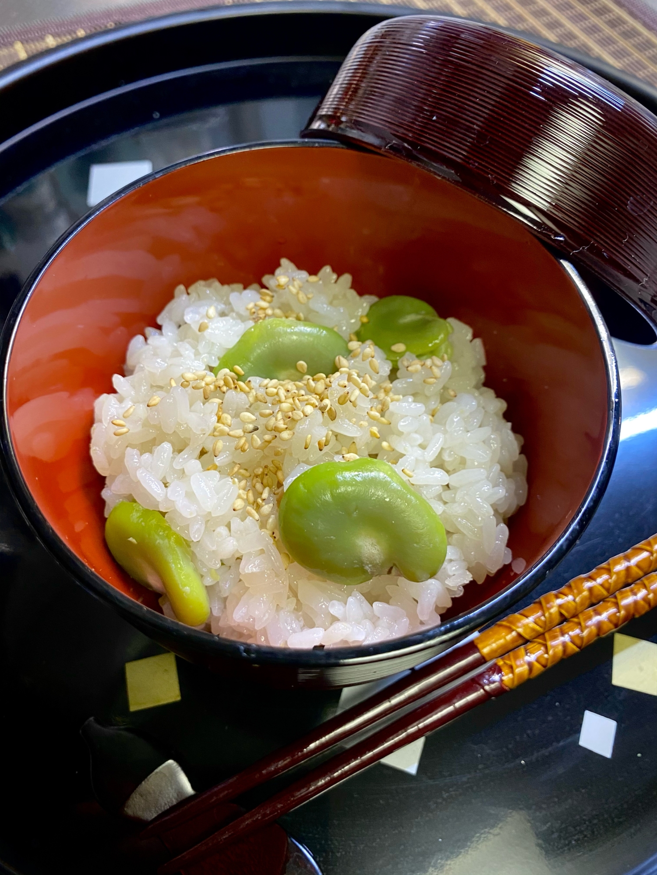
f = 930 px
Prompt: how far is it the green fava bean at (x=359, y=523) to the steamed glutinous rice at (x=308, y=430)
Use cm. Format: JSON
Response: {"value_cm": 2.3}

Prompt: How far is point (x=265, y=722) from me, looking through this camera, in cm? Format: JSON
Response: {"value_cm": 15.4}

Prompt: Camera distance of the green fava bean at (x=359, y=523), in cm? Format: JSON
Response: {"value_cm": 14.5}

Prompt: Depth estimate for the steamed glutinous rice, please. Use cm. Format: JSON
Response: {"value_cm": 16.1}

Prompt: i need the depth for point (x=0, y=731)
Use cm. Format: JSON
Response: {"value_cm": 15.3}

Prompt: If I drew a straight line from point (x=265, y=722) to point (x=311, y=608), how long would it be, in cm? Format: JSON
Response: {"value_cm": 2.2}

